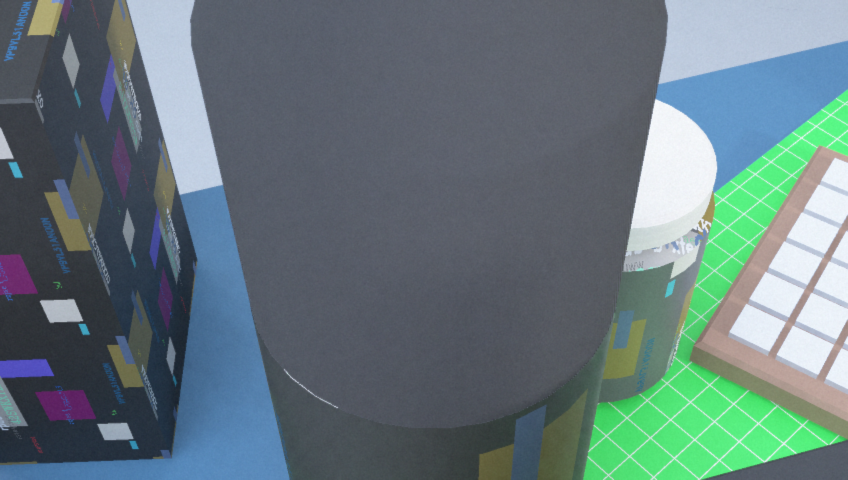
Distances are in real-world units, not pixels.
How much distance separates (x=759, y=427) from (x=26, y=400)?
10.37 inches

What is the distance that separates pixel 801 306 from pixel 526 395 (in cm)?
23.2

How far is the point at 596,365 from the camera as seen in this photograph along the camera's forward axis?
0.254 meters

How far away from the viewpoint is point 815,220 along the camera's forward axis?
1.487ft

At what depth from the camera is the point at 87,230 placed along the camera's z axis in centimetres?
31.1

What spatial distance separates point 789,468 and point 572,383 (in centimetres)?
5.0

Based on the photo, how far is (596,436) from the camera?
1.340 ft

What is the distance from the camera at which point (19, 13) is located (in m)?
0.293

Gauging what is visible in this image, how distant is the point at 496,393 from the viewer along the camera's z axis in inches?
8.96

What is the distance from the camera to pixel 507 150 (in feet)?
0.575

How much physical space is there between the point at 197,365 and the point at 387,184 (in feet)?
0.903

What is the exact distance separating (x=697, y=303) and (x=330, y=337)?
26.5cm

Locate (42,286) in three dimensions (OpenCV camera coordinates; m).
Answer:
(-0.113, 0.014, 0.326)

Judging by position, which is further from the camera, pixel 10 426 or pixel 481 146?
pixel 10 426

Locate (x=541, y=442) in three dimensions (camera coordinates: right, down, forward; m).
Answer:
(0.027, 0.047, 0.253)

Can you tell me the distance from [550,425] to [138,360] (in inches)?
6.56

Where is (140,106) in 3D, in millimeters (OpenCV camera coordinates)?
(-98, -46, 378)

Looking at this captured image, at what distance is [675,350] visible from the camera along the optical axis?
0.413 metres

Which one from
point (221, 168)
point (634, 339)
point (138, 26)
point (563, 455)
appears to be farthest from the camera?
point (138, 26)

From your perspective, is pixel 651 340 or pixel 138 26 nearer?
pixel 651 340

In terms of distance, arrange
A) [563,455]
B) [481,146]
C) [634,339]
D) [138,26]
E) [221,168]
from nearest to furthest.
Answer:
[481,146] → [221,168] → [563,455] → [634,339] → [138,26]

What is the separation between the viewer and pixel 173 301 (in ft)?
1.372

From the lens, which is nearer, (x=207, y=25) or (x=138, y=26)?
(x=207, y=25)
